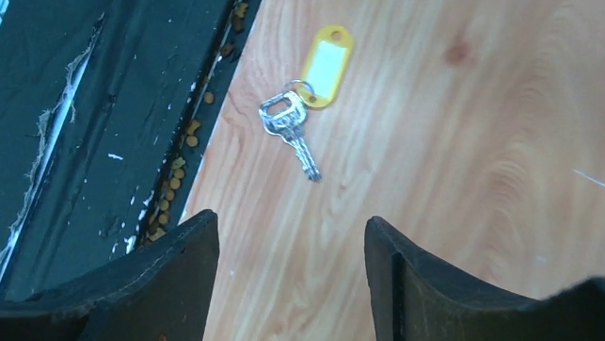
gripper advance to level with the yellow-tagged key at pixel 334,43 (centimeters):
12.2
lateral correction for the yellow-tagged key at pixel 334,43 (centimeters):
2.1 to the right
